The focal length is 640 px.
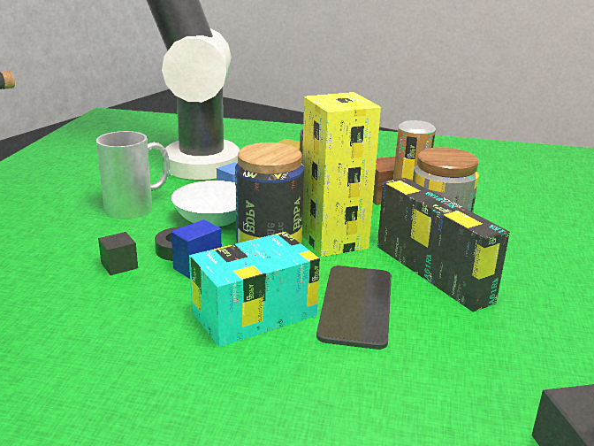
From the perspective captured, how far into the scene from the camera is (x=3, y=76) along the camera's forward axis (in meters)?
1.10

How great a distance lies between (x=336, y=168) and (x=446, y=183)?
13.9 centimetres

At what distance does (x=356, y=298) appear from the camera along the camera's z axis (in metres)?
0.74

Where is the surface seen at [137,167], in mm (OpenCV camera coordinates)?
(-227, -78, 907)

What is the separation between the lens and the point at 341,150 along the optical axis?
0.79 metres

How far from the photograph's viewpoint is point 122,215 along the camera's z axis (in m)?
0.93

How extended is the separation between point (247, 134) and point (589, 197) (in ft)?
2.09

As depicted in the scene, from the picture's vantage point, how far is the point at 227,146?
1.12 metres

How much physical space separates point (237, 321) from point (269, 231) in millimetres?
185

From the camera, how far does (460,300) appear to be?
2.470ft

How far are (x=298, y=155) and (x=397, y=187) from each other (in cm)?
13.2

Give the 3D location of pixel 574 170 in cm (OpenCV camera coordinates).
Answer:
(49.3, -9.4, 116.0)

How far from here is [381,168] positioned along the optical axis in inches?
38.89

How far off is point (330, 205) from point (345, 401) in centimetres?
28.8

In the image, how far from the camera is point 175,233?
0.78 m

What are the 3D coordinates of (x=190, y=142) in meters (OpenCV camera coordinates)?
(-0.178, -0.135, 1.069)

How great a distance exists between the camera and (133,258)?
79.7 centimetres

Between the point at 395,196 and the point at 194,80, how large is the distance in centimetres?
39.0
